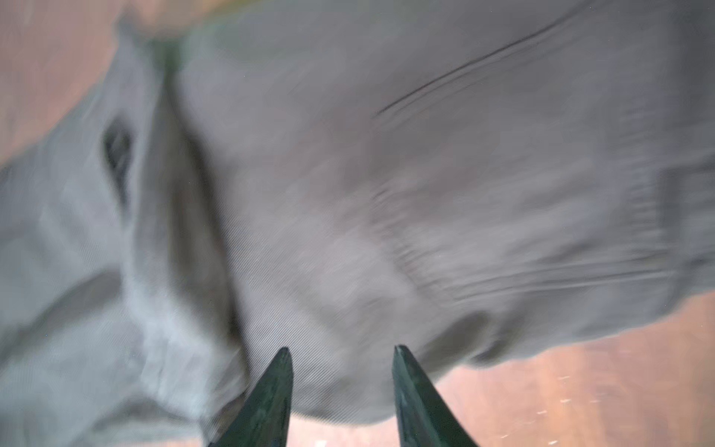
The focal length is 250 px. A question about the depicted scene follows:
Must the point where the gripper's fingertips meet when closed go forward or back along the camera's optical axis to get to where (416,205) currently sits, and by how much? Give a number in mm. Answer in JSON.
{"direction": "forward", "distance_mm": 51}

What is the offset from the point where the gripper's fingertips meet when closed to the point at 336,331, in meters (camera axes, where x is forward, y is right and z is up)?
(0.077, -0.010, -0.020)

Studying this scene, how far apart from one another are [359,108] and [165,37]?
0.126 meters

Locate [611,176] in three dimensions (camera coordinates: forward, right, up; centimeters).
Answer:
(12.5, 13.1, 2.1)

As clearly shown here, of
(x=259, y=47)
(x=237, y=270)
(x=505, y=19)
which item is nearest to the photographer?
(x=505, y=19)

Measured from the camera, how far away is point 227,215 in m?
0.165

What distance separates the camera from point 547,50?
121 mm

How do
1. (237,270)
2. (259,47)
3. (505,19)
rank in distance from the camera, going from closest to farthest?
(505,19), (259,47), (237,270)

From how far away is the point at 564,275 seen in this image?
0.142 meters

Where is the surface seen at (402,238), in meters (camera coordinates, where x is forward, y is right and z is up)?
(0.152, 0.031, -0.009)

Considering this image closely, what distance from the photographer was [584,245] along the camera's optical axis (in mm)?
135

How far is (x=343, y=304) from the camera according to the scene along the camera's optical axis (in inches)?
6.56

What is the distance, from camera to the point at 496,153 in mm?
134

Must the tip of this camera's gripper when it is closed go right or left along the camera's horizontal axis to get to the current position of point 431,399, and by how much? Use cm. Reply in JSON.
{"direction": "right", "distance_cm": 2.3}

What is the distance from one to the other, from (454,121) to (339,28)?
0.077 m

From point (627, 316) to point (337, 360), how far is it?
17.6 cm

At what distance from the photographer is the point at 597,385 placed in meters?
0.160

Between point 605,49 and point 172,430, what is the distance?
1.213 feet

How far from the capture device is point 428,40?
0.419 feet

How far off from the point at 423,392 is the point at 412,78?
0.132 m

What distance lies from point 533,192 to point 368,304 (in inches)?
4.41

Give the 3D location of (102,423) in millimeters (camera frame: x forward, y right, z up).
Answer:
(225, -223, -170)

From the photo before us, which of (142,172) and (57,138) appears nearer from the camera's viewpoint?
(142,172)

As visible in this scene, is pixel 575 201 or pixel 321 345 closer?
pixel 575 201

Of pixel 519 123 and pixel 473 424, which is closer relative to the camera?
pixel 519 123

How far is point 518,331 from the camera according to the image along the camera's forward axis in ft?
0.517

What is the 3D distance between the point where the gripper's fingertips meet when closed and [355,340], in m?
0.082
